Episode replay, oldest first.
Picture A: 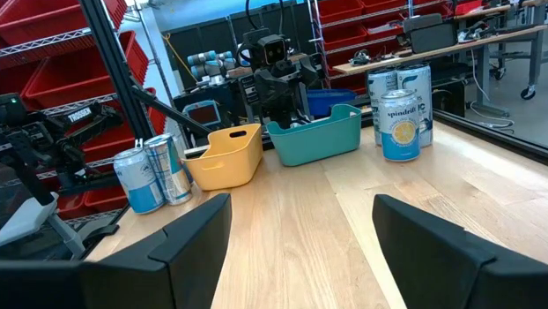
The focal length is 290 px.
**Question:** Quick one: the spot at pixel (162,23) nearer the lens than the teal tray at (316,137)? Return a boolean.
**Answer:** False

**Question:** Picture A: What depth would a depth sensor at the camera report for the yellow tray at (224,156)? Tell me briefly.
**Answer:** 55.2cm.

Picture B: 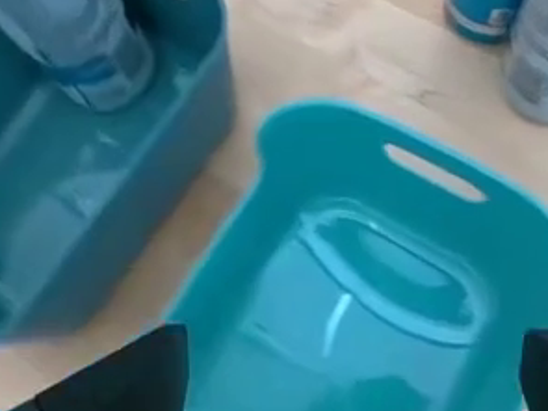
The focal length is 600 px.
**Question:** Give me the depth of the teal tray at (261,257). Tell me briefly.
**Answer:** About 30.9cm from the camera.

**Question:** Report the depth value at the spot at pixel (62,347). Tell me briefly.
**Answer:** Estimated at 32.5cm.

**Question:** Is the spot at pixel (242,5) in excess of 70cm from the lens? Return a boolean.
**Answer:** False

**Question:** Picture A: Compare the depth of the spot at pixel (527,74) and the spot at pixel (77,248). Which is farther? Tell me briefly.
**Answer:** That would be the spot at pixel (527,74).

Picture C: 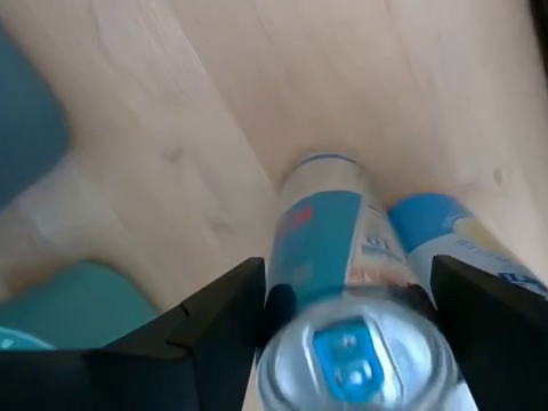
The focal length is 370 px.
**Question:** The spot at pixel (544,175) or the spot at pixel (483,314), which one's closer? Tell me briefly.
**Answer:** The spot at pixel (483,314) is the nearer one.

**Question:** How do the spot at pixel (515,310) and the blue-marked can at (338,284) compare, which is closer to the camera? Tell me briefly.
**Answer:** That's the spot at pixel (515,310).

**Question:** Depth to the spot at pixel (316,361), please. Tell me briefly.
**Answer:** Estimated at 8.3cm.

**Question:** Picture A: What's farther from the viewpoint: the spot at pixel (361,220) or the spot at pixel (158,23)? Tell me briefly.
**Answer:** That would be the spot at pixel (158,23).

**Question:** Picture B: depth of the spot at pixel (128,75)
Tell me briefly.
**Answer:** 33.2cm or so.

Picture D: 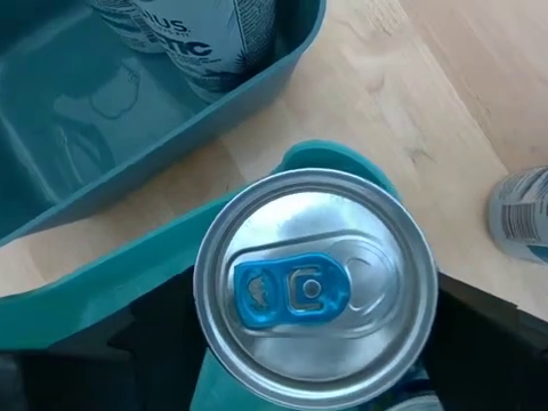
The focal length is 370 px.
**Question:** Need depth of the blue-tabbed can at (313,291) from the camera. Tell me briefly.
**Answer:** Its depth is about 7.9cm.

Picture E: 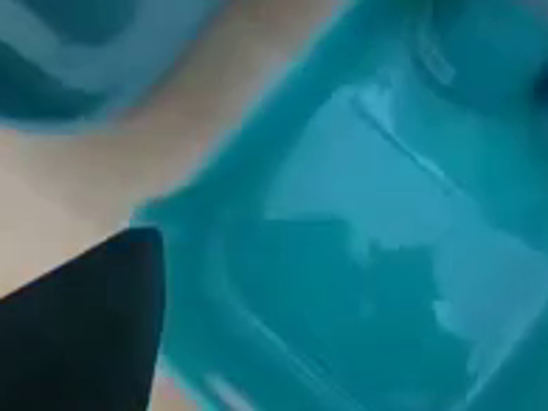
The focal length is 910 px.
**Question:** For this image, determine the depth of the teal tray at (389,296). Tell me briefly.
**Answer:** Looks like 33.6cm.

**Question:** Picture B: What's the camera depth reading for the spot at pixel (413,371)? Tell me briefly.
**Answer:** 28.4cm or so.

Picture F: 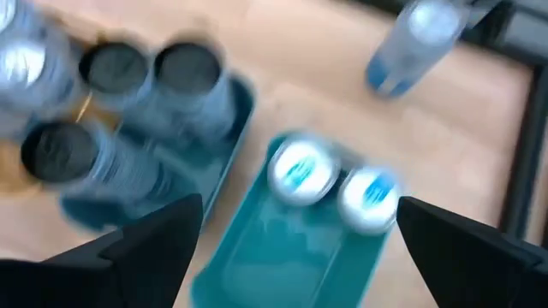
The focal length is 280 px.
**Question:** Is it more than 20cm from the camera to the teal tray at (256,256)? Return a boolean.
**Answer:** True

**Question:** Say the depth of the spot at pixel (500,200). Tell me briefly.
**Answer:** I'd say 35.4cm.

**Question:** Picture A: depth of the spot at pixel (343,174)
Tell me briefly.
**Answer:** Close to 53.2cm.

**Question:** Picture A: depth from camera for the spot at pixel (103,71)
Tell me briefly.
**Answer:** Looks like 169.8cm.

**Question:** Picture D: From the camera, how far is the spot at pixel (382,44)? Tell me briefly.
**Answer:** That's 23.1cm.

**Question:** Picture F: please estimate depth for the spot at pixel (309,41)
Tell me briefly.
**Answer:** 39.7cm or so.

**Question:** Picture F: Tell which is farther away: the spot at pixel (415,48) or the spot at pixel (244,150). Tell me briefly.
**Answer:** The spot at pixel (244,150), by depth.

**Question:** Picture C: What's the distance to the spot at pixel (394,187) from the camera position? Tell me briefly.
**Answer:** That's 20.7cm.

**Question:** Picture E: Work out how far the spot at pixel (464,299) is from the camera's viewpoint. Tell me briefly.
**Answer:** Roughly 33.6cm from the viewpoint.

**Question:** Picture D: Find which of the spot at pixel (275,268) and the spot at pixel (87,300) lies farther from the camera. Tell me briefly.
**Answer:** The spot at pixel (87,300) is further.

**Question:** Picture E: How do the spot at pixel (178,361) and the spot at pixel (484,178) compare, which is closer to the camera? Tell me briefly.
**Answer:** It looks like the spot at pixel (178,361) is nearer.

